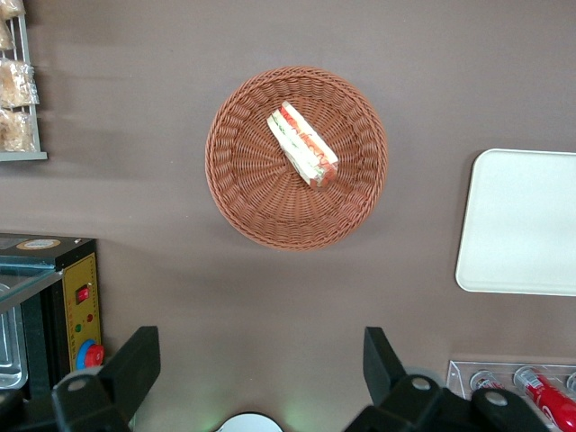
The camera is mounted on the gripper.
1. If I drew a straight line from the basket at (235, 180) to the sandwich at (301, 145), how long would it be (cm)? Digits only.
15.4
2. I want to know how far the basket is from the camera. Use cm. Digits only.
60.9
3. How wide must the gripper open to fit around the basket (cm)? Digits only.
29.2
